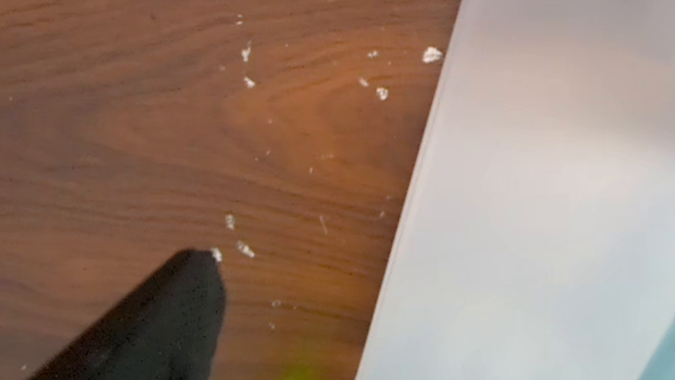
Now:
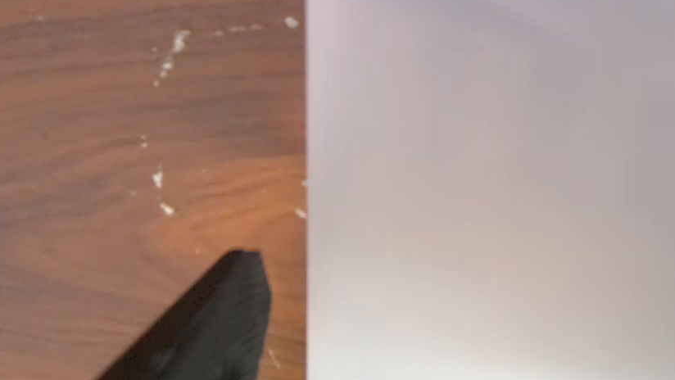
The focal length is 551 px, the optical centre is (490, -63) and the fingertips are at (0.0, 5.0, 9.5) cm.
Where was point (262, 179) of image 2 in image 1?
[335, 52]
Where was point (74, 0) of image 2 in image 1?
out of view
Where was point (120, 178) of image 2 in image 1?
[213, 54]
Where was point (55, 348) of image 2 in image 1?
[122, 226]
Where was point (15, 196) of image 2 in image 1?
[115, 74]
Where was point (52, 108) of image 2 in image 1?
out of view
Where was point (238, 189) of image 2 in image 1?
[314, 61]
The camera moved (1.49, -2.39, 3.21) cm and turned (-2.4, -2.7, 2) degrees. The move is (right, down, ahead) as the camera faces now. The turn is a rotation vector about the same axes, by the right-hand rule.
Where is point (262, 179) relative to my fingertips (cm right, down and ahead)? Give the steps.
In image 1: (335, 52)
Lens distortion: small
Corrected for the turn = (335, 52) rotated by (2.4, 2.7, -2) degrees = (367, 32)
Disparity in y = 32 - 179 = -147 px
Pixels from centre = 32 - (-63) = 95 px
Depth = (focal length × move down - pixels from centre × move ahead) / disparity = (551 × (-2.39) - 95 × 3.21) / (-147) = (-1316.89 - 304.95) / (-147) = -1621.84 / (-147) = 11.0 cm
Right of the camera ≈ -4.5 cm
Down from the camera ≈ 4.5 cm
Offset = (right, down, depth) - fingertips = (-4.5, 4.5, 11.0) - (0.0, 5.0, 9.5) = (-4.5, -0.5, 1.5) cm
Would the fingertips close on that exact spot? no
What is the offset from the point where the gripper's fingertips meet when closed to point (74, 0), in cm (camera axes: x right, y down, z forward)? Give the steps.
In image 1: out of view, so can't triangulate
Depth ≈ 10.5 cm
Right of the camera = (x - centre x) × depth / focal length = (74 - 490) × 10.5 / 551 = -7.9 cm
Down from the camera = (y - centre y) × depth / focal length = (0 - (-63)) × 10.5 / 551 = 1.2 cm
Offset = (right, down, depth) - fingertips = (-7.9, 1.2, 10.5) - (0.0, 5.0, 9.5) = (-7.9, -3.8, 1.0) cm
Would the fingertips close on that exact spot? no
